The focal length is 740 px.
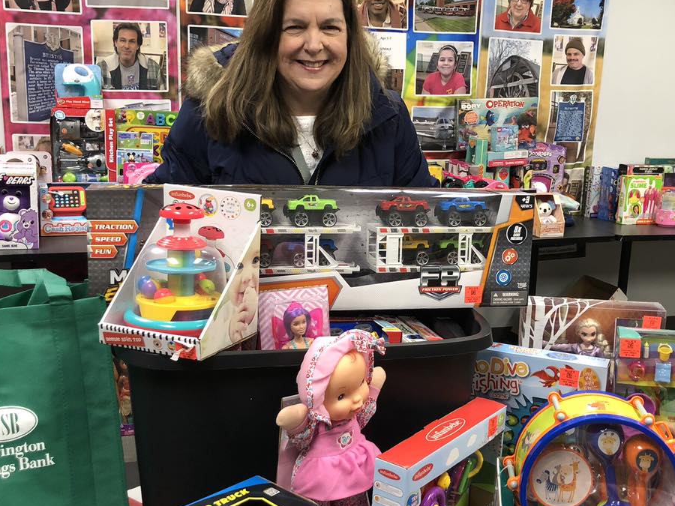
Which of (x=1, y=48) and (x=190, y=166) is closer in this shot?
(x=190, y=166)

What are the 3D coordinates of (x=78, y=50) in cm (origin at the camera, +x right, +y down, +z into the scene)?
(-102, -80, 303)

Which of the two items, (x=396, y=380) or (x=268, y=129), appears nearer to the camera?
(x=396, y=380)

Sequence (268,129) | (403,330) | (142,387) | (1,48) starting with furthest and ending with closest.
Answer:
1. (1,48)
2. (268,129)
3. (403,330)
4. (142,387)

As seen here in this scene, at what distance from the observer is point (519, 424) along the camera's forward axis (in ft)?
3.80

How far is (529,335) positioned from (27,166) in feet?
6.51

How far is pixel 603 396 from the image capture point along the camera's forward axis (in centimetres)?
98

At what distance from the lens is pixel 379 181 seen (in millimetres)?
1722

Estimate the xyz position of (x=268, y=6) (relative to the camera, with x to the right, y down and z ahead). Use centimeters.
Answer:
(-14, -51, 158)

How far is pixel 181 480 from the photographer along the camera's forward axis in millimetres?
966

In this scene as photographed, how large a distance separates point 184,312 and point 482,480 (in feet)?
1.63

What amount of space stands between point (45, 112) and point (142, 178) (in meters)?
0.69

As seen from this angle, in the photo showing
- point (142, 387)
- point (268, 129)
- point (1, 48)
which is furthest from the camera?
point (1, 48)

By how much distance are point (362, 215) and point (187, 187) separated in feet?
0.90

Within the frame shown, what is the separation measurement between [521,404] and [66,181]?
7.62ft

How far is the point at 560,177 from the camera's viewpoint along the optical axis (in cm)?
352

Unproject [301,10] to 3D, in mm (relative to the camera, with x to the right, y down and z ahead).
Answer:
(-73, -500, 1561)

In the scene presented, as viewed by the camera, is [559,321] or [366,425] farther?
[559,321]

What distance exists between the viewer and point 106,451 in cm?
99

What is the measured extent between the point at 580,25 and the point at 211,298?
10.3ft

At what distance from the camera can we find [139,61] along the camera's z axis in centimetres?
309

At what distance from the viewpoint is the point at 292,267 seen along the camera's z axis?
1126 millimetres

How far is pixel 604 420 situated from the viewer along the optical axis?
938 millimetres
